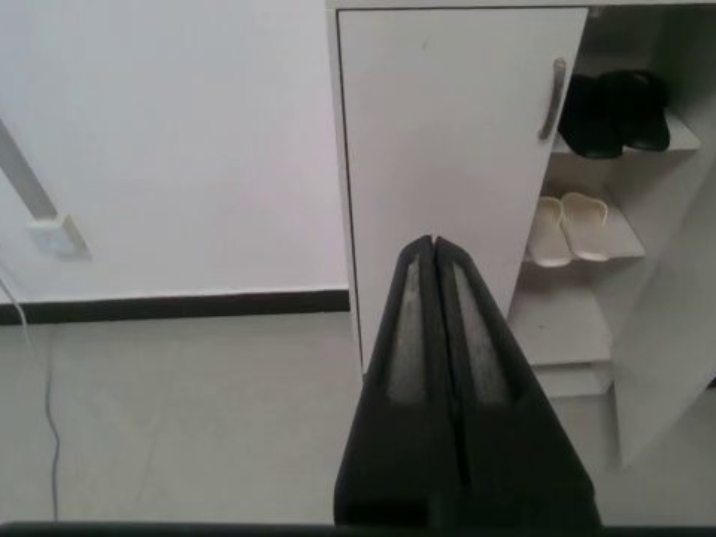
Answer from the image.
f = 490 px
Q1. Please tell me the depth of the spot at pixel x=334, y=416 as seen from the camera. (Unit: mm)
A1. Around 939 mm.

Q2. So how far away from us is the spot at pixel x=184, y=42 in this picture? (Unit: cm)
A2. I'd estimate 69.9 cm.

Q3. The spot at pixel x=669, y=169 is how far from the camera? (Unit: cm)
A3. Roughly 67.9 cm.

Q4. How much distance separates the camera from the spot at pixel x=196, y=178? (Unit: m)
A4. 0.854 m, roughly.

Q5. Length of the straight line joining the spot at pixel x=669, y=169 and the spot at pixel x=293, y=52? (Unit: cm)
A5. approx 56.8 cm

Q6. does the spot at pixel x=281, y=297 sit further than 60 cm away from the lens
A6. yes

